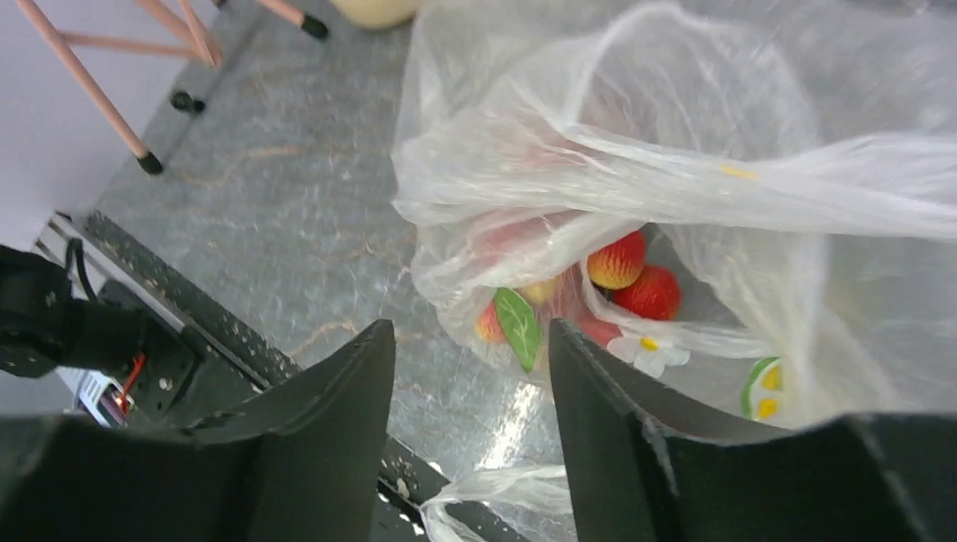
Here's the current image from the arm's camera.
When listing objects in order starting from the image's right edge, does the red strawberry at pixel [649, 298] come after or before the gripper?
before

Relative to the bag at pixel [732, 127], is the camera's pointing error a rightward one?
no

